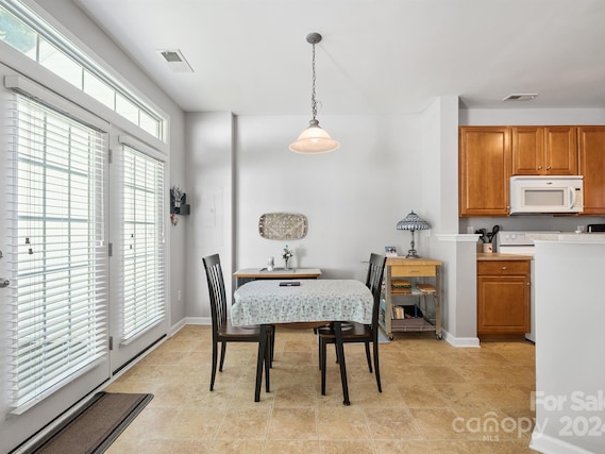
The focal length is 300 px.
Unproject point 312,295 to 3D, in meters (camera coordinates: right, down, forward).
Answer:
(0.07, 0.48, 2.17)

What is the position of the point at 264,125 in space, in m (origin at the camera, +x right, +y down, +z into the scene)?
(-0.53, -1.39, 4.16)

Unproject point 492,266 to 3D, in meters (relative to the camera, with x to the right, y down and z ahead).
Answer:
(2.11, 0.44, 3.39)

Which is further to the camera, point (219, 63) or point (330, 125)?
point (330, 125)

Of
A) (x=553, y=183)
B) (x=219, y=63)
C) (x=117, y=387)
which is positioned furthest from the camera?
(x=553, y=183)

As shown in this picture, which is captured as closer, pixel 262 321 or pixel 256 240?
pixel 262 321

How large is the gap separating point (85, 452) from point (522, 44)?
13.8ft

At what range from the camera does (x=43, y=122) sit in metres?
1.80

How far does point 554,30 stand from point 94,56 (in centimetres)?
352

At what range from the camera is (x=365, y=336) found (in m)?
2.24

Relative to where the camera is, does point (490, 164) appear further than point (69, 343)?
Yes

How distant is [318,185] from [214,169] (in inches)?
55.6

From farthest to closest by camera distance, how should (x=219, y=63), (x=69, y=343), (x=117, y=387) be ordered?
(x=219, y=63), (x=117, y=387), (x=69, y=343)

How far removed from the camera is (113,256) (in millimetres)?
2482

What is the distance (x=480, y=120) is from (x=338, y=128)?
1.80 metres

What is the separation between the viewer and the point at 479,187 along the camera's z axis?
11.9 ft

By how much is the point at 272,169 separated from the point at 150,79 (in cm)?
173

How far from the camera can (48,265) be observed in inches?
71.4

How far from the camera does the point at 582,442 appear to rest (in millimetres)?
1594

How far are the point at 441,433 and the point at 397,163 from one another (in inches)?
125

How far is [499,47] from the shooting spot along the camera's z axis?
2.59 meters

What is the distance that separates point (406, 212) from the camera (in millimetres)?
4150

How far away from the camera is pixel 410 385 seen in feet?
7.97
